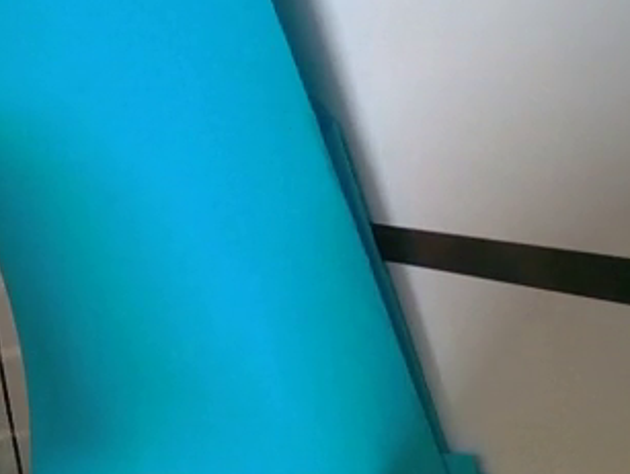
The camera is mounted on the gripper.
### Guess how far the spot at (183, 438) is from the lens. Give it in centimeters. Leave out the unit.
12.3

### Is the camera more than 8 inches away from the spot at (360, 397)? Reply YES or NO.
NO

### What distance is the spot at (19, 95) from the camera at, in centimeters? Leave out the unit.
14.3

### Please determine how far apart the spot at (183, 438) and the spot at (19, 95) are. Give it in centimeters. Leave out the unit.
6.6

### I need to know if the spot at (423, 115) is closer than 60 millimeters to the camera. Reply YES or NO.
NO

